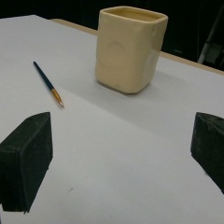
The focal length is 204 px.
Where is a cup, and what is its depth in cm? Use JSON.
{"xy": [130, 46], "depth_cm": 26.7}
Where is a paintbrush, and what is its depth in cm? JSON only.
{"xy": [47, 84], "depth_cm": 31.0}
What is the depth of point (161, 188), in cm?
19.0
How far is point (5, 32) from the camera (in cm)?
48.6
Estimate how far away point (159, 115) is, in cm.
28.3
